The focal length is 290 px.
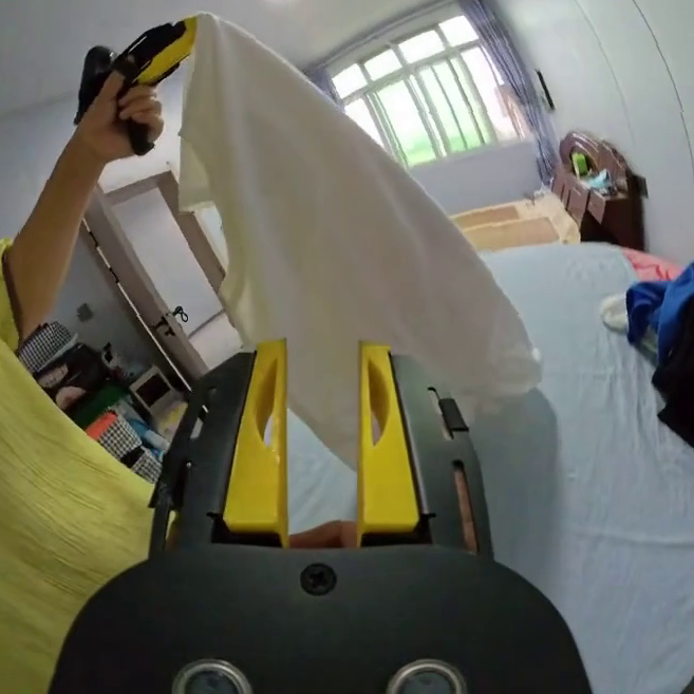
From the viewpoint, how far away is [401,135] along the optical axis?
549.1 centimetres

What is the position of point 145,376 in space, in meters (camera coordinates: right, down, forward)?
(-2.477, 0.347, 3.067)

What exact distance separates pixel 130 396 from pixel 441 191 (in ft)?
21.797

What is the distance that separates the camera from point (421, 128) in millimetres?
5219

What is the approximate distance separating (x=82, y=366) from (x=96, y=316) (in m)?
0.801

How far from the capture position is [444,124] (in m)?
4.990

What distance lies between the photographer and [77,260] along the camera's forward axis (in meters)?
2.564

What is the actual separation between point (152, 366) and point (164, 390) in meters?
0.346

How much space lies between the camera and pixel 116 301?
10.160 ft

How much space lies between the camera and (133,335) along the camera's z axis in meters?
3.295

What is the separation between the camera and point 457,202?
221.73 inches

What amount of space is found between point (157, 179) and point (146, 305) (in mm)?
2274

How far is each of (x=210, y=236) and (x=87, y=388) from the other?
2.842m

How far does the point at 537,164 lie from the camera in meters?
4.561

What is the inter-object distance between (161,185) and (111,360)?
275.0 centimetres

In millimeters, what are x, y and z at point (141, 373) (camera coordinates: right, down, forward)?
(-2631, 319, 3171)

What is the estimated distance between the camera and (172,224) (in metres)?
3.942

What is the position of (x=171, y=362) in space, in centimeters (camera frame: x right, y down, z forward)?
(-213.6, 17.8, 317.9)

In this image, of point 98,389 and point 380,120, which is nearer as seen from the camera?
point 98,389
